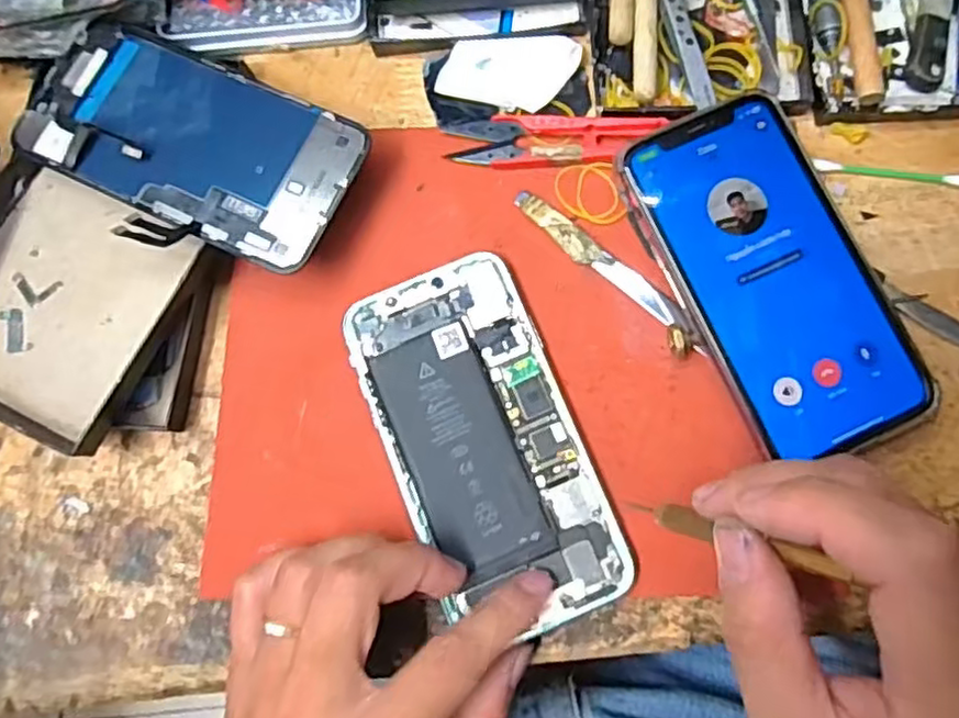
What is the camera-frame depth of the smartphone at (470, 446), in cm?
30.0
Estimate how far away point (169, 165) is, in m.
0.305
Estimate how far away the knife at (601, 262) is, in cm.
32.0
